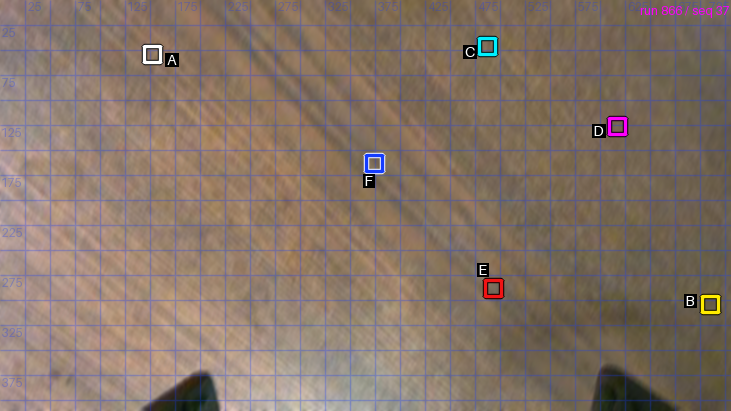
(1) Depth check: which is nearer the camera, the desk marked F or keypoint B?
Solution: desk marked F
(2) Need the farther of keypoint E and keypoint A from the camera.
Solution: keypoint E
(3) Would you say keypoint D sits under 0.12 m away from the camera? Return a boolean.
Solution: False
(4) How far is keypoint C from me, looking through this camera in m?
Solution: 0.157
